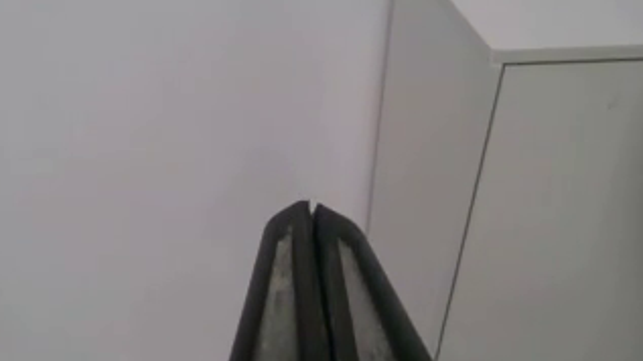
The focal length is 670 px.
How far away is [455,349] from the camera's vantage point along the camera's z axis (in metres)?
0.57

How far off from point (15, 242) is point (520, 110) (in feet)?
2.03

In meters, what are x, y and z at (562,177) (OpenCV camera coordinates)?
(0.166, -0.001, 0.485)

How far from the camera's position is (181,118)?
730 millimetres

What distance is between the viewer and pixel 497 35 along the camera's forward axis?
0.44 m

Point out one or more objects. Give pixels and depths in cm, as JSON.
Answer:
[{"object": "cabinet", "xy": [625, 5], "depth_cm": 48.3}]

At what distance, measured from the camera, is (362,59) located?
721 mm

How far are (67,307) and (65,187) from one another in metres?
0.20

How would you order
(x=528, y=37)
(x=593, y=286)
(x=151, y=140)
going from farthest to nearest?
1. (x=151, y=140)
2. (x=593, y=286)
3. (x=528, y=37)

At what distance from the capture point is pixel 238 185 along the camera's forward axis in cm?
78.4

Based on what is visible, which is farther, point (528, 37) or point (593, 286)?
point (593, 286)

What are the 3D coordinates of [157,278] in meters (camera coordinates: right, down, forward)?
(-0.216, 0.128, 0.850)

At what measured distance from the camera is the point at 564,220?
1.671ft

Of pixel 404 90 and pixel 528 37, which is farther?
pixel 404 90

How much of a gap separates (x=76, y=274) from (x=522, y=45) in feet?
2.05

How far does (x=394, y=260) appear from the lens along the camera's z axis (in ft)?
2.27

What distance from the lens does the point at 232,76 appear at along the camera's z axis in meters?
0.71

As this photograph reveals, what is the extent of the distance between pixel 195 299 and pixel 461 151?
19.66 inches
